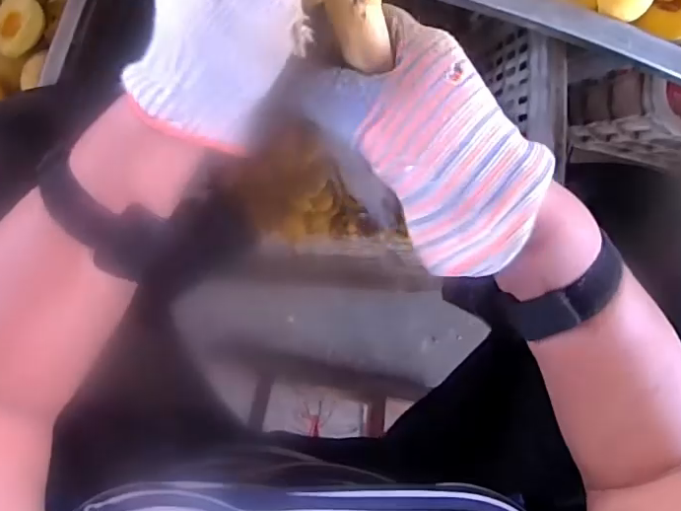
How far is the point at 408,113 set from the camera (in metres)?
0.243

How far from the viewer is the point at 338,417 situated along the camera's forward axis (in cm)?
79.8

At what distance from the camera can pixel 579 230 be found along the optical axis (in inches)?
10.59

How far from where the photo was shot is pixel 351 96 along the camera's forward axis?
0.248m
